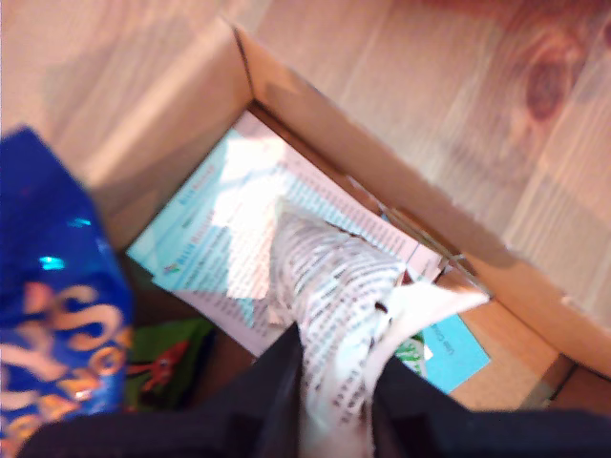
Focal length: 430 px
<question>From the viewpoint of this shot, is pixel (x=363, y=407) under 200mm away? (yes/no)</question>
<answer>yes</answer>
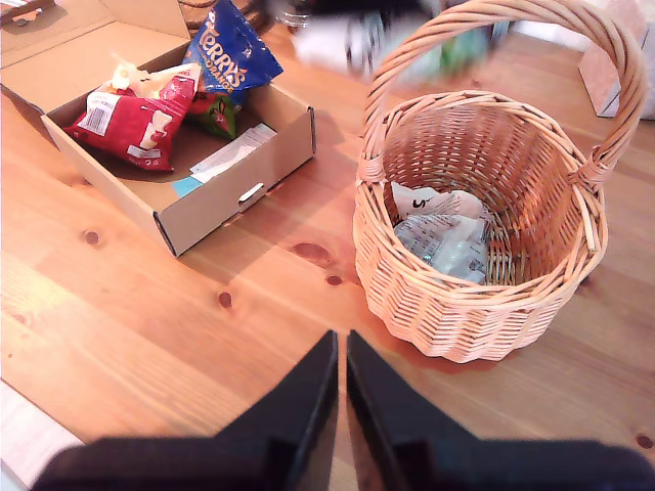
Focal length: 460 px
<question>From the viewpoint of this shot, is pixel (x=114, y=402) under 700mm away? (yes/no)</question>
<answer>yes</answer>
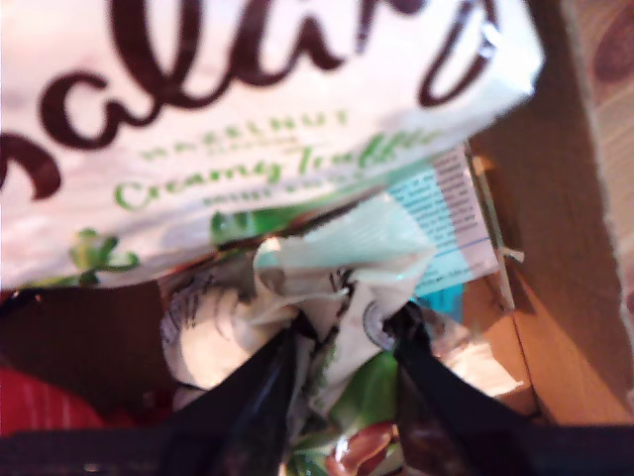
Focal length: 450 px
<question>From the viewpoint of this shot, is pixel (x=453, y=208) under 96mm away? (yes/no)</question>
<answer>no</answer>
